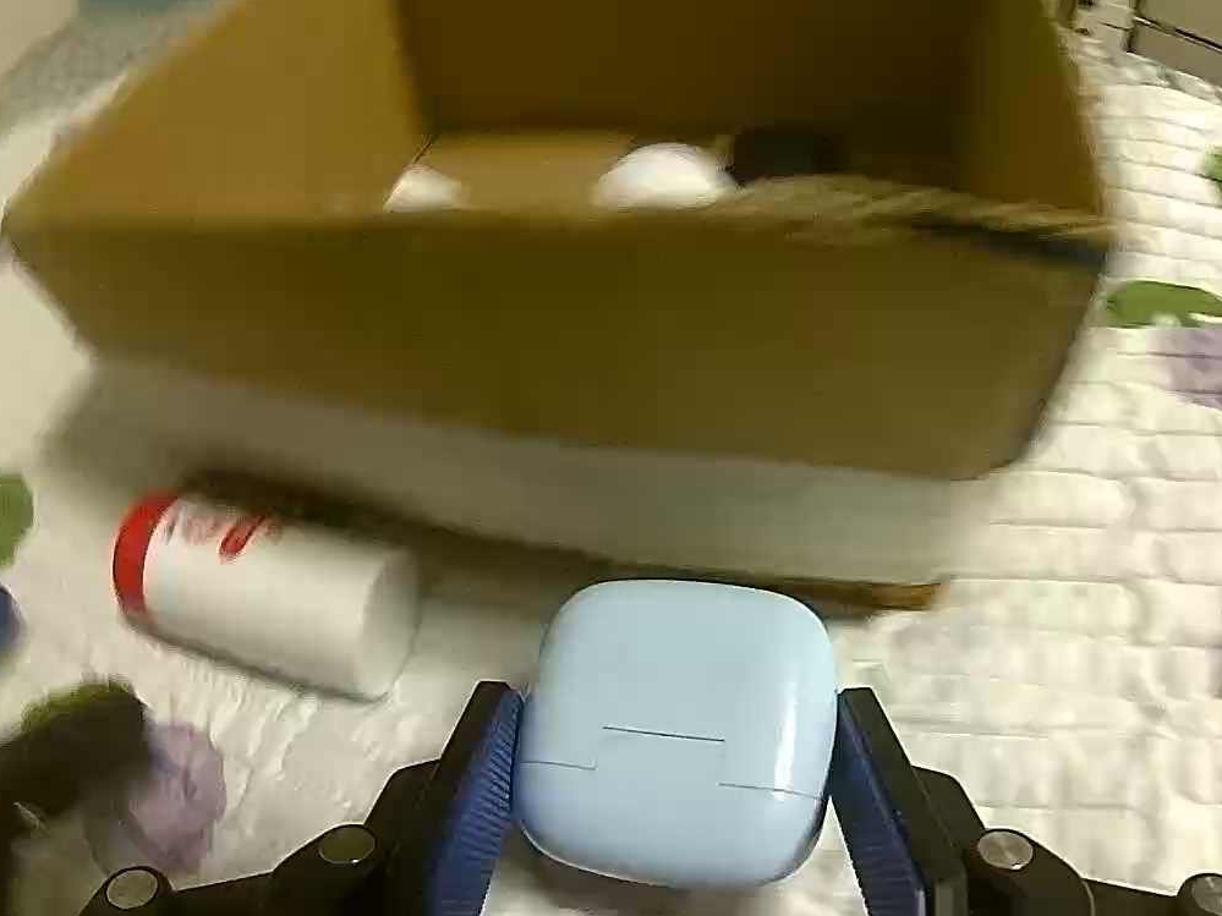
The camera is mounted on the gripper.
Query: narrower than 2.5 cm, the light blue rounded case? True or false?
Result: False.
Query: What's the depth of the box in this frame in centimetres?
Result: 9.8 cm.
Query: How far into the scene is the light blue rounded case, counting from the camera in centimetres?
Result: 9.6 cm.
